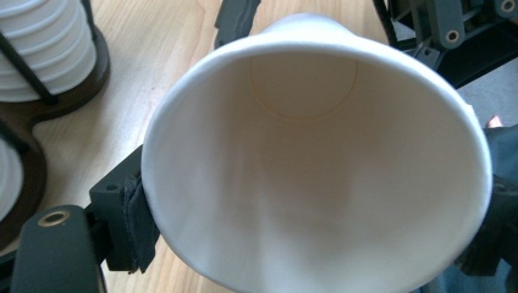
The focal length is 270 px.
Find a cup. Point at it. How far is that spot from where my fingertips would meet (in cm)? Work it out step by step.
Where the fingertips would meet: pixel (281, 164), depth ~ 11.4 cm
Cup: pixel (317, 167), depth ~ 9.7 cm
Ahead = object depth - fingertip depth = 9.7 - 11.4 = -1.7 cm
Right of the fingertips ~ 1.2 cm
Down from the fingertips ~ 0.0 cm
Straight-line distance = sqrt(ahead**2 + right**2 + down**2) = sqrt((-1.7)**2 + 1.2**2 + 0.0**2) = 2.1 cm
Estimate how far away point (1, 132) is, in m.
0.14
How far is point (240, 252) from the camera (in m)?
0.08
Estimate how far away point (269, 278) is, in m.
0.07
